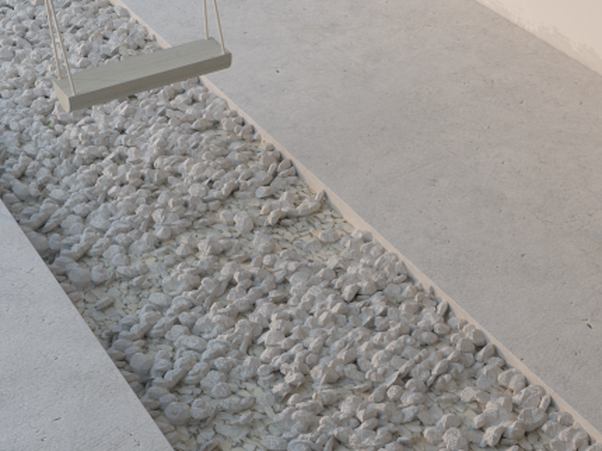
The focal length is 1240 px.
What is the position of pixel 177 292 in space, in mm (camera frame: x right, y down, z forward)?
(-321, 175, 3259)

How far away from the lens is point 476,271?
3189mm

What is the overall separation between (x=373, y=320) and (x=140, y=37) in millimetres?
1928

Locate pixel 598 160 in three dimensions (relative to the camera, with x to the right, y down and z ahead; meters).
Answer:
(0.87, -0.19, 3.62)

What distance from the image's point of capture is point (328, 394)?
9.35 ft

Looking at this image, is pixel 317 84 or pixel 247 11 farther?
pixel 247 11

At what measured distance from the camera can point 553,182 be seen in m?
3.53

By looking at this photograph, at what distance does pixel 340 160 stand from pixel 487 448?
1.27 metres

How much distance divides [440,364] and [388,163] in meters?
0.95

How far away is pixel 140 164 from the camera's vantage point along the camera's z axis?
386cm

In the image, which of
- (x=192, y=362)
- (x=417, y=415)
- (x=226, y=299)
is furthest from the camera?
(x=226, y=299)

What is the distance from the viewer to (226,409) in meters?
2.87

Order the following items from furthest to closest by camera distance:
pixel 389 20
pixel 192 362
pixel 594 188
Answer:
pixel 389 20, pixel 594 188, pixel 192 362

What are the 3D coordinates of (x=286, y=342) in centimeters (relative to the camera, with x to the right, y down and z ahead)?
(-4, 28, 302)

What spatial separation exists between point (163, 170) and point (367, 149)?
0.61 meters

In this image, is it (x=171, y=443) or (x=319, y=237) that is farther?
(x=319, y=237)

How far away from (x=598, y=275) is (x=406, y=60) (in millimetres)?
1368

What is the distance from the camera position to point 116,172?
380 centimetres

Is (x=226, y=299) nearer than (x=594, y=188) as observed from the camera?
Yes

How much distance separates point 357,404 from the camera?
111 inches

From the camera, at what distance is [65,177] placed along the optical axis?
3.79 meters

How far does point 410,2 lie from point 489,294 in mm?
1849

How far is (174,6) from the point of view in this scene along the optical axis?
15.6 feet
